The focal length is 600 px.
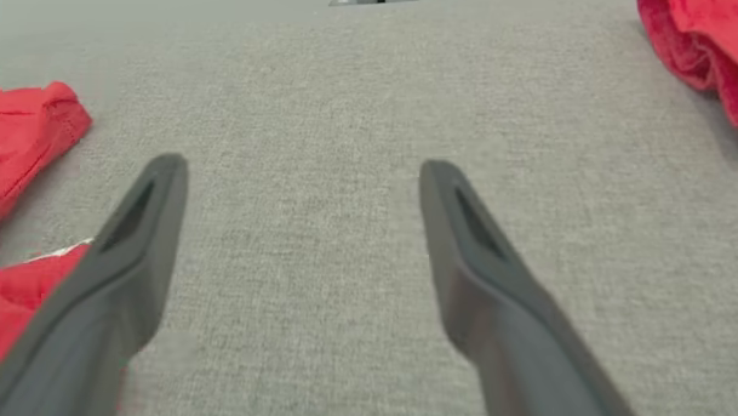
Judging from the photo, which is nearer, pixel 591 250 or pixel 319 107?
pixel 591 250

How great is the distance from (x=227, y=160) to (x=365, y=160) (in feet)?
0.208

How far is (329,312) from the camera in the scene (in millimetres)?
201

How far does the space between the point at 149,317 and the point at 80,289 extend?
1.2 cm

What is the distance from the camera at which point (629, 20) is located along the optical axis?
1.090 feet

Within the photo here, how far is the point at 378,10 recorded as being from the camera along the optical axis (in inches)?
15.00

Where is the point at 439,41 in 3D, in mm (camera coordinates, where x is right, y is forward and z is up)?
(40, 334, 95)

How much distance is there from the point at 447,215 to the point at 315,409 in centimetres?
10.5

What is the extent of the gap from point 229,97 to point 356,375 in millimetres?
176

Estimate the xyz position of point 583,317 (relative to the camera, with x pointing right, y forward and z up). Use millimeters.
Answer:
(65, 192, -33)

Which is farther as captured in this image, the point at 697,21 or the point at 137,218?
the point at 697,21

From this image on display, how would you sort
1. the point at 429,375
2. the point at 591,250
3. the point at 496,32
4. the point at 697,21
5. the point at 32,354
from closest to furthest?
the point at 32,354 → the point at 429,375 → the point at 591,250 → the point at 697,21 → the point at 496,32

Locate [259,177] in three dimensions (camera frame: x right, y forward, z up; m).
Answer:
(-0.048, 0.252, 0.013)

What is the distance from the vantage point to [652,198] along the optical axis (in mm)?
225

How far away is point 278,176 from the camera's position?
251 millimetres

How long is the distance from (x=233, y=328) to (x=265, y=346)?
0.55 inches

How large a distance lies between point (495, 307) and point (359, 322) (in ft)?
0.392

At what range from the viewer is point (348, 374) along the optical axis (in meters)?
0.185

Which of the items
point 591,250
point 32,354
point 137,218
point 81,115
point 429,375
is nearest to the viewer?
point 32,354

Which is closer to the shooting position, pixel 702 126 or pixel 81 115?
pixel 702 126

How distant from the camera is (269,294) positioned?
0.681ft

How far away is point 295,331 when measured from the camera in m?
0.196

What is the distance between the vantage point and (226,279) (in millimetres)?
214
